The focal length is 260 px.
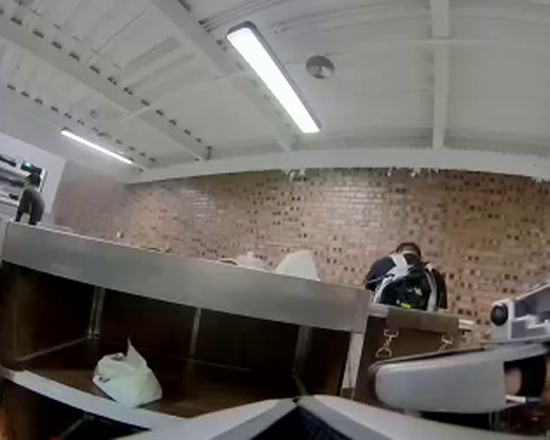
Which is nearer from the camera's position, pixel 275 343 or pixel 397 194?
pixel 275 343

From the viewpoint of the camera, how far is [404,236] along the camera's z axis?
7.502 feet

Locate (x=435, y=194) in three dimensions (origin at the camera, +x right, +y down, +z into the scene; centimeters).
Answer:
(151.0, -28.3, 229.8)

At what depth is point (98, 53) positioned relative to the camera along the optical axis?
2082 millimetres

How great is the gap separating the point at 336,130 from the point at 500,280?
7.231 ft

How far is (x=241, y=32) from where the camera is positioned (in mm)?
1439

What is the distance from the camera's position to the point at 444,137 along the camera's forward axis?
2.387 metres

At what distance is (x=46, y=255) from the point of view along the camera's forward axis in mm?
402

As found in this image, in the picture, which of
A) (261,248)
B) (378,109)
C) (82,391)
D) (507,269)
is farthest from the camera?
(261,248)

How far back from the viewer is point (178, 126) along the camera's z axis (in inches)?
129.20

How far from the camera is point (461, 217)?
212.4 cm

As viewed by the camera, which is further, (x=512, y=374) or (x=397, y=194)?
(x=397, y=194)

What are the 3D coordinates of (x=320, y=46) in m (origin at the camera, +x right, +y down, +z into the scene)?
(0.327, -1.323, 1.864)

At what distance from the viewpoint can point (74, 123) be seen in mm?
3146

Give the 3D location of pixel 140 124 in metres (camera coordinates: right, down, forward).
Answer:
(-1.707, -1.265, 3.202)

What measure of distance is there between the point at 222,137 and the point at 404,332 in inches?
131.71

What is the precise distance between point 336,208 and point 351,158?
58.7 centimetres

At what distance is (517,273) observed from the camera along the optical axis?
68.39 inches

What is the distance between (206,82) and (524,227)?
3177mm

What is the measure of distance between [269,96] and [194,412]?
2.667 m

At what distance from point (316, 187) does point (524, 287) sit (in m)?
2.200

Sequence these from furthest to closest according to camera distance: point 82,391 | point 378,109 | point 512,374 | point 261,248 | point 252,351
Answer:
point 261,248 > point 378,109 > point 252,351 > point 82,391 > point 512,374

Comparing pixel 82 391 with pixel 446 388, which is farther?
pixel 82 391
